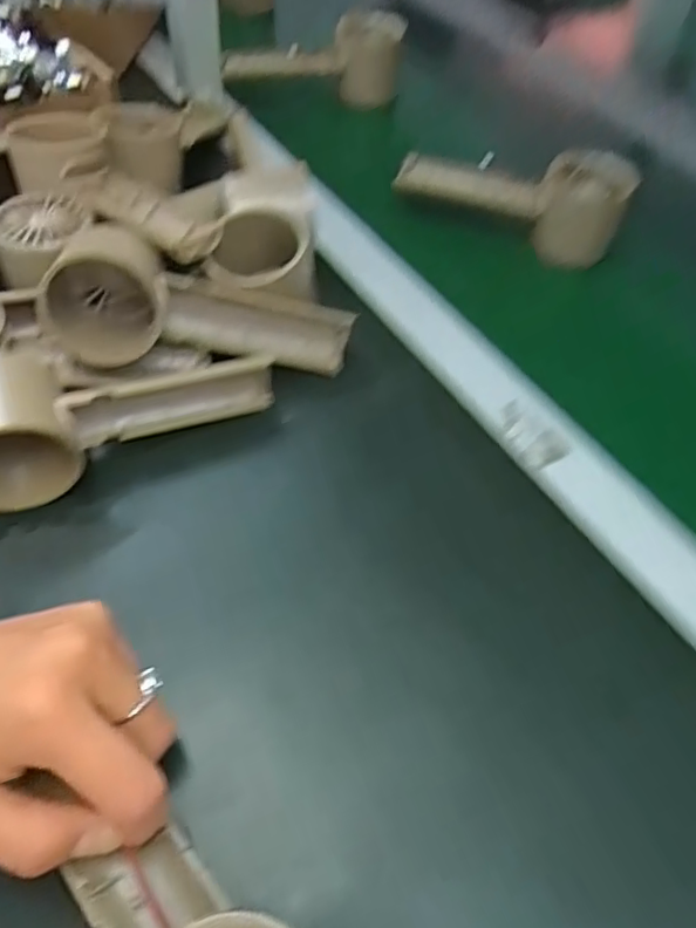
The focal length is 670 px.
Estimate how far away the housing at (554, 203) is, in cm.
48.7
